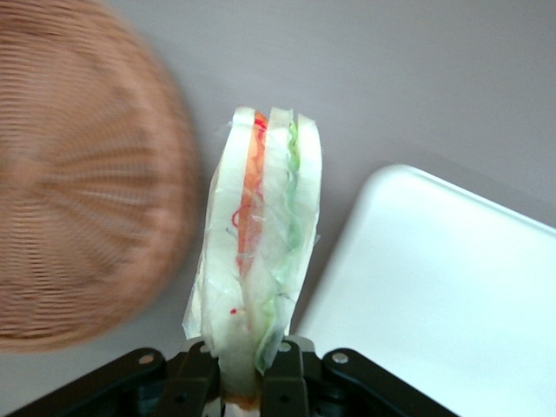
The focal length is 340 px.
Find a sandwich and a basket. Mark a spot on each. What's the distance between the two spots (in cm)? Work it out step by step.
Sandwich: pixel (261, 243), depth ≈ 11.4 cm
Basket: pixel (78, 191), depth ≈ 28.8 cm
Offset across the image ≈ 16.9 cm
Depth offset = 28.8 − 11.4 = 17.4 cm
Straight-line distance = √(offset across the image² + depth offset²) = √(16.9² + 17.4²) = 24.3 cm
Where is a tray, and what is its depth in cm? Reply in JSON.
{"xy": [433, 296], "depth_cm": 31.9}
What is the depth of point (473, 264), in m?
0.312
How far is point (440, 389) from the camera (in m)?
0.339
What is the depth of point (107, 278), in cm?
29.5
